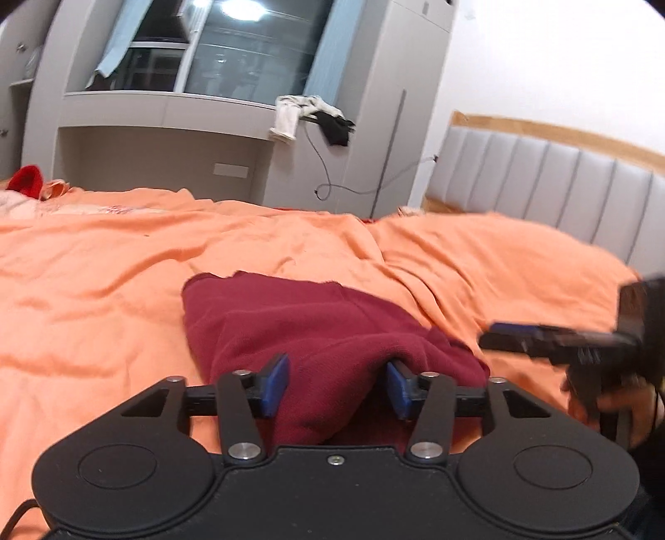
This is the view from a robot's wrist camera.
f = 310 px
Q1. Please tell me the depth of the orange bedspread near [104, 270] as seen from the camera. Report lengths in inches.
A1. About 12.3 inches.

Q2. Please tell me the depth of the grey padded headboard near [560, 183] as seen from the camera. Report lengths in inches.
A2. About 35.6 inches.

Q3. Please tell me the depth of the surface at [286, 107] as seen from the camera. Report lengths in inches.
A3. About 60.1 inches.

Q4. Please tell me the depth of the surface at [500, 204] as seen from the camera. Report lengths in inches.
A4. About 46.1 inches.

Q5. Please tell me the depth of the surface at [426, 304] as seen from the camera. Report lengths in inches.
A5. About 17.9 inches.

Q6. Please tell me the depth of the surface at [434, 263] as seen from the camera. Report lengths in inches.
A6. About 21.6 inches.

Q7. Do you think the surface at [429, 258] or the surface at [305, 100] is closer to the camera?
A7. Should be the surface at [429, 258].

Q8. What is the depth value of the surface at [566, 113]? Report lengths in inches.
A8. That's 40.9 inches.

